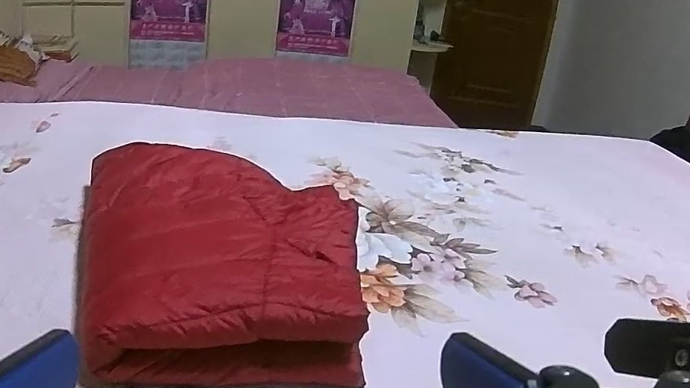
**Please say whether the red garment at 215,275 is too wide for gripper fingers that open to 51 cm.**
no

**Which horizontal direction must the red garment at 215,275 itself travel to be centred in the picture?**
right

